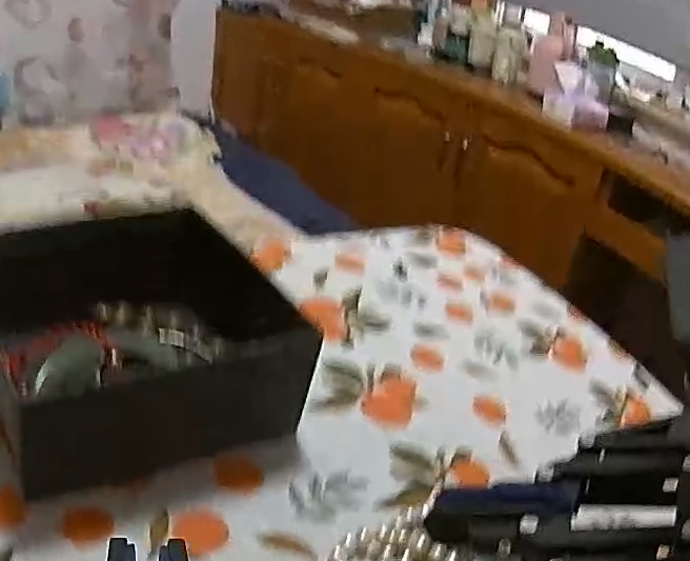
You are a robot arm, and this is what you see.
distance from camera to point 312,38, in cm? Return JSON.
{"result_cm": 192.1}
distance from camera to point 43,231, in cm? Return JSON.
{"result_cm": 29.4}
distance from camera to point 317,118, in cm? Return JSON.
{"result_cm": 198.5}
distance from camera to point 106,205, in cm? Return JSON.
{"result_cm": 110.7}
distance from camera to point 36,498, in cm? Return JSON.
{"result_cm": 21.5}
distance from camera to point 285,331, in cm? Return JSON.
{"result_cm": 28.4}
